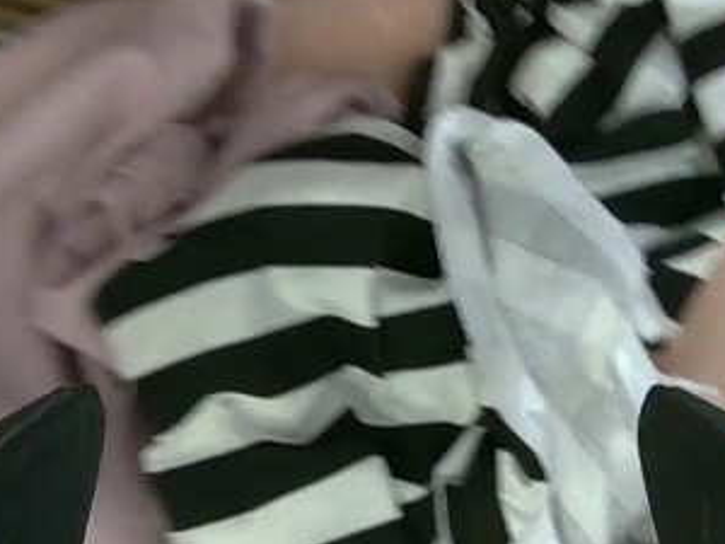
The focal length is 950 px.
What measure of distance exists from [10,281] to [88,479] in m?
0.186

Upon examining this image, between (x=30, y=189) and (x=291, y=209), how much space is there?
0.089 m

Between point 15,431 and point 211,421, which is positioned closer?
point 15,431

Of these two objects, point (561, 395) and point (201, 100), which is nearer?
point (561, 395)

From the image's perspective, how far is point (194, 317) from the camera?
286 millimetres

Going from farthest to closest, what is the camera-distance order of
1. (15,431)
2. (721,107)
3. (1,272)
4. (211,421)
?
(721,107)
(1,272)
(211,421)
(15,431)

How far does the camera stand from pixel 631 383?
313mm

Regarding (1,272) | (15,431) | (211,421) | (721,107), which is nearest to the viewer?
(15,431)

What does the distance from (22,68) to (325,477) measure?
0.556 feet

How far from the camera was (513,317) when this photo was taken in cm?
29.1

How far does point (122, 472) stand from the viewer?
297 millimetres

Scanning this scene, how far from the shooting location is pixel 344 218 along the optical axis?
29.7 cm

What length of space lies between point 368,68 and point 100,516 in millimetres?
204

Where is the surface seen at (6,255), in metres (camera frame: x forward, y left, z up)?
(0.312, 0.117, 0.005)

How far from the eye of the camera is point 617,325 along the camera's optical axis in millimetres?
299

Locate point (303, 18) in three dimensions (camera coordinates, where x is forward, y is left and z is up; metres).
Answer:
(0.388, 0.024, 0.103)

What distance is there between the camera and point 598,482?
0.310 m

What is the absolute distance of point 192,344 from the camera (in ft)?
0.938

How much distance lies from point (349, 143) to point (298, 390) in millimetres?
87

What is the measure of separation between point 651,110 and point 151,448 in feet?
0.678

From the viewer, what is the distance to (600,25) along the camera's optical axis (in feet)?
1.096

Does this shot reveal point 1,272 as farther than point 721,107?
No

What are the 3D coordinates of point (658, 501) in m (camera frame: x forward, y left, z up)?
(0.141, -0.045, -0.035)
